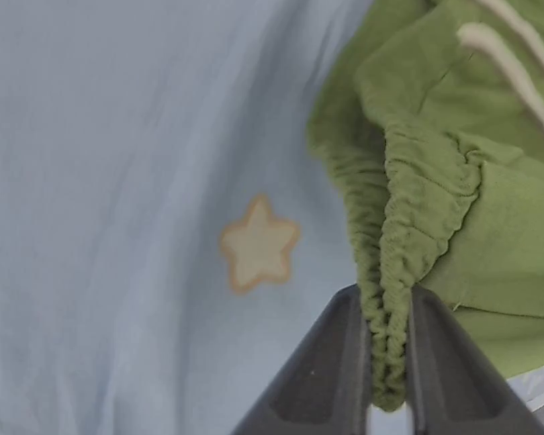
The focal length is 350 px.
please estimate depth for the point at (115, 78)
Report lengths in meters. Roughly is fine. 0.11 meters
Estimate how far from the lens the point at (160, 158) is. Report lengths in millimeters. 123 millimeters
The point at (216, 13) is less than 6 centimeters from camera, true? no
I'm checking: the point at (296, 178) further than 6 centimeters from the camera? yes
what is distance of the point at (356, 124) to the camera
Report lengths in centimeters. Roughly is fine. 13 centimeters
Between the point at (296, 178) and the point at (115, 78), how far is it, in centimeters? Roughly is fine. 8 centimeters
